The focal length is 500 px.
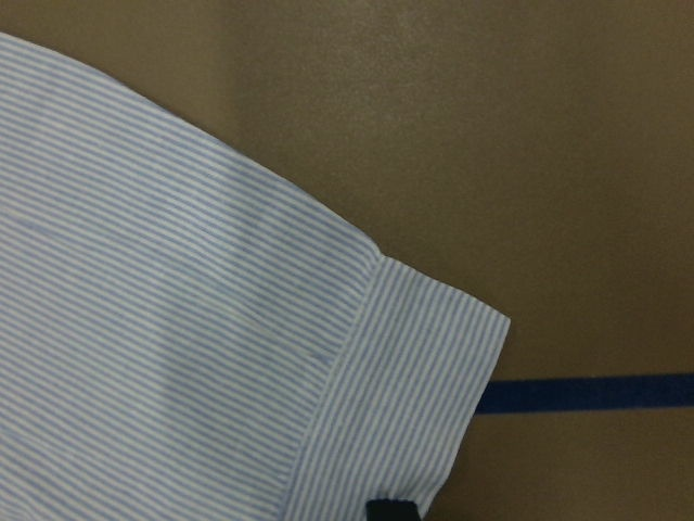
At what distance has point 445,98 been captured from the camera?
156 millimetres

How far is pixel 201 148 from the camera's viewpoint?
158 millimetres

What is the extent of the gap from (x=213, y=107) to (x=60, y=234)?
0.063 meters

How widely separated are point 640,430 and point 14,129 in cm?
21.8

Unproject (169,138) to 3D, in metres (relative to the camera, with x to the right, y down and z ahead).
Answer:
(-0.057, -0.038, 0.159)

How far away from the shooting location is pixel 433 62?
15.6cm

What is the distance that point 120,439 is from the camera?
0.152 metres

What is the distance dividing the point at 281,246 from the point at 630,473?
4.96 inches

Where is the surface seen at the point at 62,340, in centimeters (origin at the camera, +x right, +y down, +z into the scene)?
(-9.0, 2.6, 15.7)

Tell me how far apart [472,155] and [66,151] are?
12.9 cm

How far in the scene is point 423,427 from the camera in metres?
0.149

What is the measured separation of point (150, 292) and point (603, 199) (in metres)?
0.142

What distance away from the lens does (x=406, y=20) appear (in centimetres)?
15.7

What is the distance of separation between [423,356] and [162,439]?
0.083 meters

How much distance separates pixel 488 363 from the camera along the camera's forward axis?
15.1 cm

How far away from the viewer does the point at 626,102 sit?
15.3cm

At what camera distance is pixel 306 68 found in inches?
6.22

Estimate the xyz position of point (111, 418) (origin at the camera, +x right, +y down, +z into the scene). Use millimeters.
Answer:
(-73, 49, 154)
